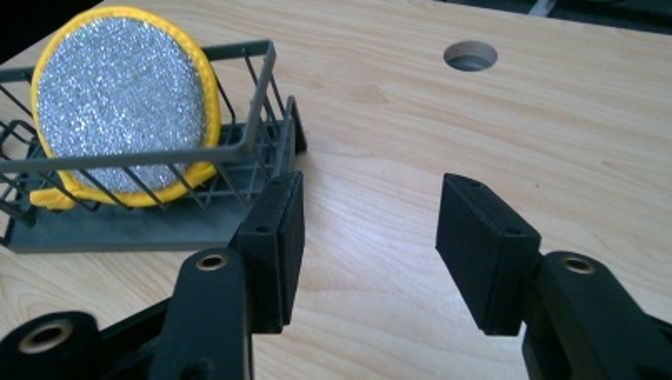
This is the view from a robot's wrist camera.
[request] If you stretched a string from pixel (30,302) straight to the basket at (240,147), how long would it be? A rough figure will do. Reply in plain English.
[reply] From pixel (30,302) to the basket at (240,147) it is 220mm.
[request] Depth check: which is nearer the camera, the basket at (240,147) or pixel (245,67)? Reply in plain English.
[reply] Of the basket at (240,147) and pixel (245,67), nearest the camera position is the basket at (240,147).
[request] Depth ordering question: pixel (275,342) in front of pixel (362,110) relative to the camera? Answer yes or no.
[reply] Yes.
